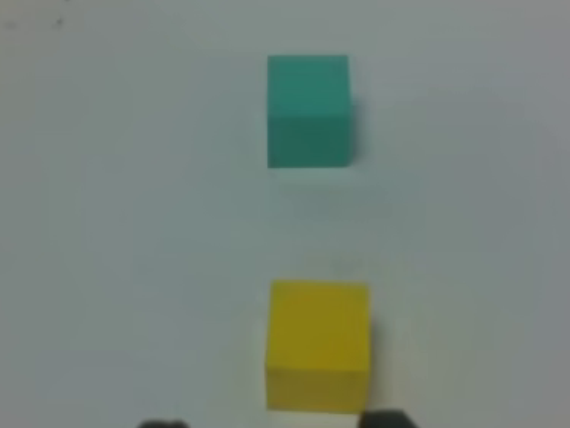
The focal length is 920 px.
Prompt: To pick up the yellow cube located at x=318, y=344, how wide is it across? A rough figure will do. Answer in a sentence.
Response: Width-wise, the yellow cube located at x=318, y=344 comes in at 4 centimeters.

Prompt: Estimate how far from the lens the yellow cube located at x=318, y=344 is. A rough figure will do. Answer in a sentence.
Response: The yellow cube located at x=318, y=344 appears at a camera distance of 34 centimeters.

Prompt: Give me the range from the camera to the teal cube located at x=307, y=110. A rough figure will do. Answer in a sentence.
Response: From the viewpoint of this photo, the teal cube located at x=307, y=110 is 41 centimeters away.

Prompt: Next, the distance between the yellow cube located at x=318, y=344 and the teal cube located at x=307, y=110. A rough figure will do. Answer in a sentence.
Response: The vector from the yellow cube located at x=318, y=344 to the teal cube located at x=307, y=110 has a length of 12 centimeters.

